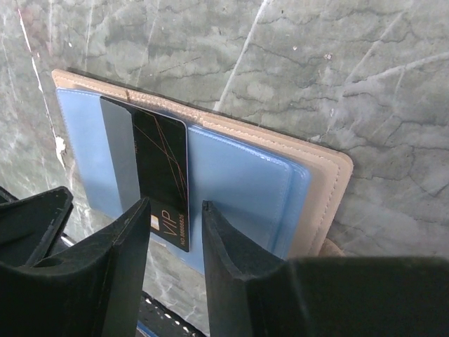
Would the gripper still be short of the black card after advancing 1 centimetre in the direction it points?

yes

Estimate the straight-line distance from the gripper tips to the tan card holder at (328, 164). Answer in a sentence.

I estimate 7.3 centimetres.

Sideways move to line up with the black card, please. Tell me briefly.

0.7 centimetres left.

